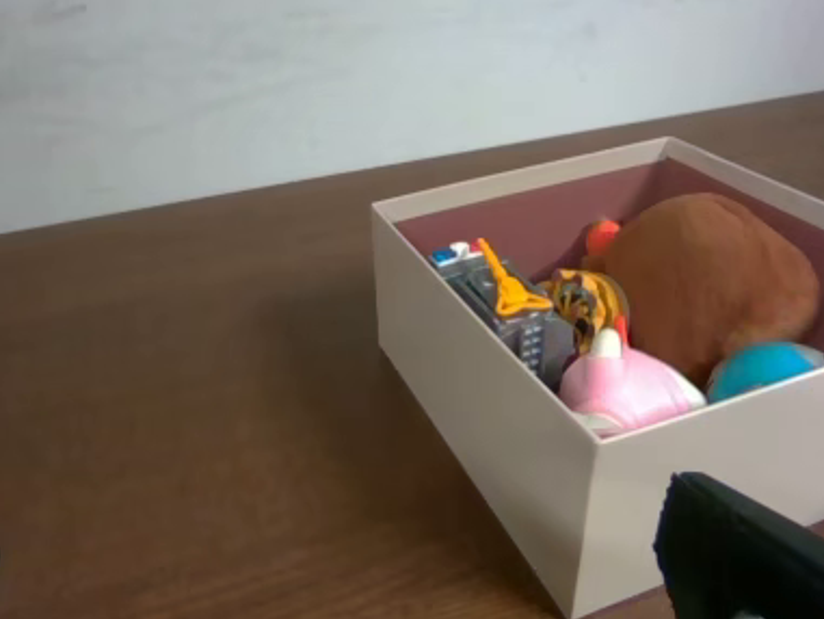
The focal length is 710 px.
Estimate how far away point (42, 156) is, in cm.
58.2
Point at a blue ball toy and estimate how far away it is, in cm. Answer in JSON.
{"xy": [768, 362], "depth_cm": 29.0}
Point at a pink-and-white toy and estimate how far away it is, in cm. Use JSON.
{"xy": [623, 392], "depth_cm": 29.2}
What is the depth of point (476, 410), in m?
0.295
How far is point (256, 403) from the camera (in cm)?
38.2
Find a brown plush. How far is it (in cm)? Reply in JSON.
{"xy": [714, 278], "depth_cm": 32.0}
